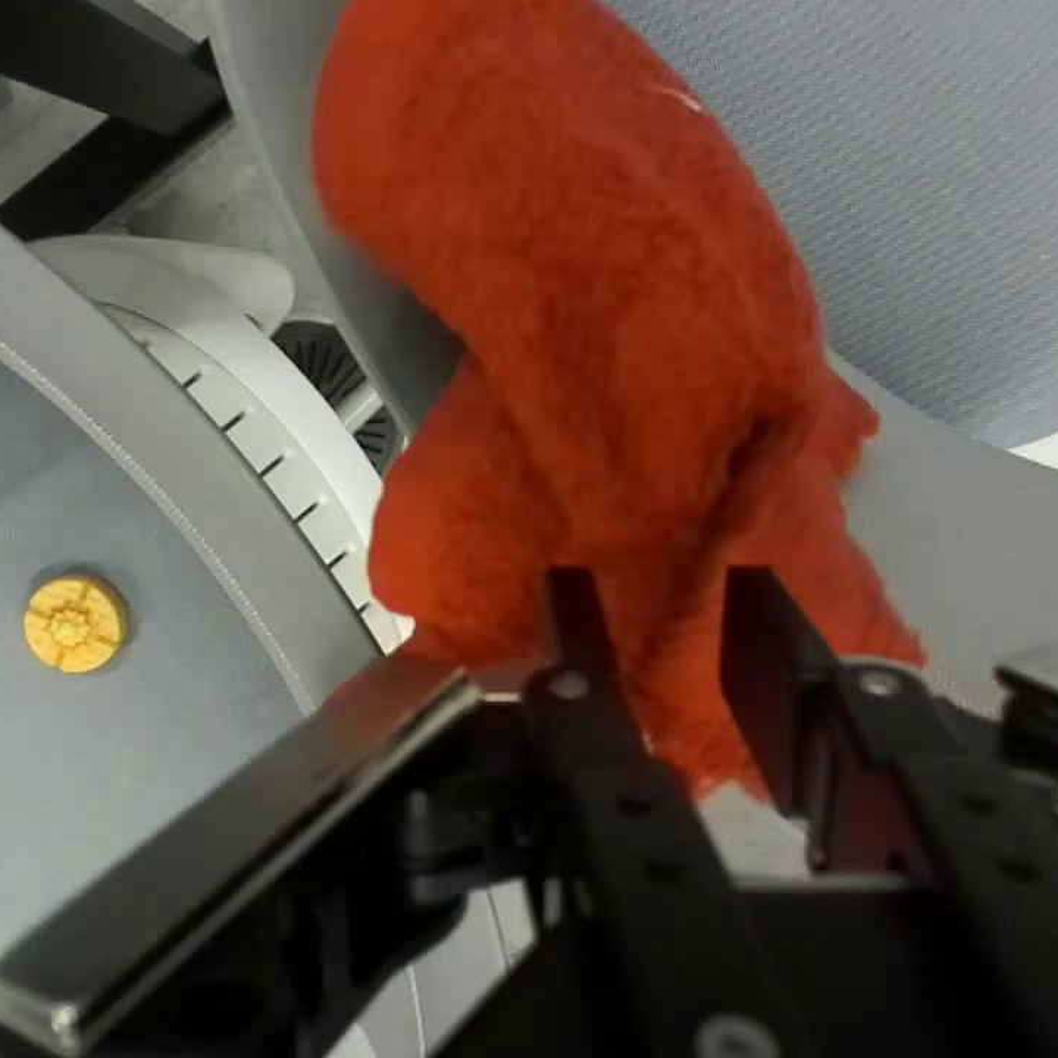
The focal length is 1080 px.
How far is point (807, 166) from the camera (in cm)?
59.0
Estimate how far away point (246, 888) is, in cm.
9.2
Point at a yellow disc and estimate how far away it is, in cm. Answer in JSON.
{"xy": [78, 607], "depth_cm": 77.9}
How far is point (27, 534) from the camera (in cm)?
78.9
